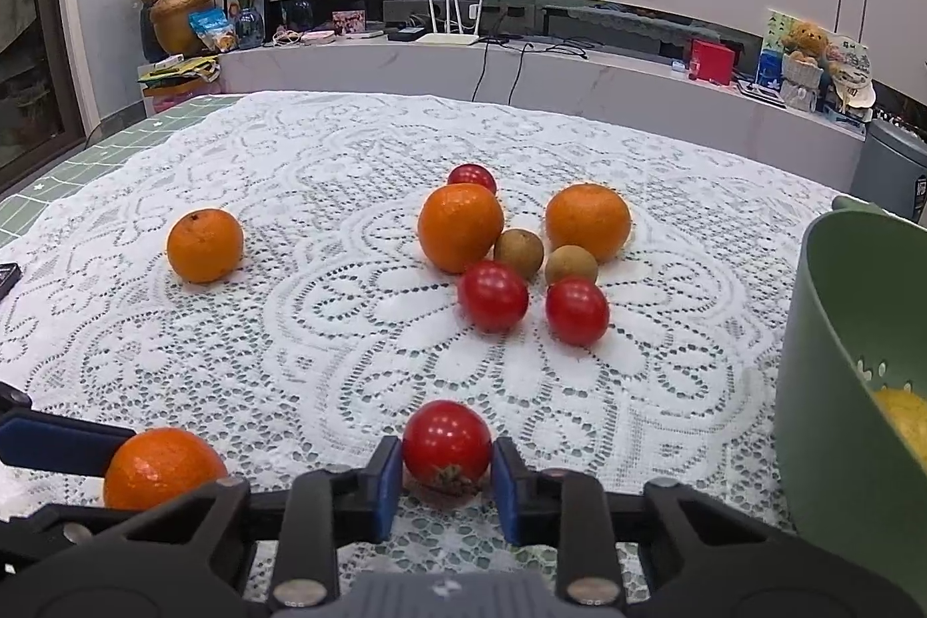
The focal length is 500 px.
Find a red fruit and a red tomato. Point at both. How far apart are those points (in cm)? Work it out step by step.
Red fruit: at (575, 307), depth ≈ 20.9 cm
Red tomato: at (494, 295), depth ≈ 21.5 cm
Difference in the image plane ≈ 3.5 cm
Depth difference = 21.5 - 20.9 = 0.6 cm
Total distance = √(difference in the image plane² + depth difference²) = √(3.5² + 0.6²) = 3.6 cm
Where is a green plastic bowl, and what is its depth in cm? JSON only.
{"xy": [846, 472], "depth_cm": 9.7}
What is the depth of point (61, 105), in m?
1.812
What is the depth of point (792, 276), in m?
0.265
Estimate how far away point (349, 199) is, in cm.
33.4
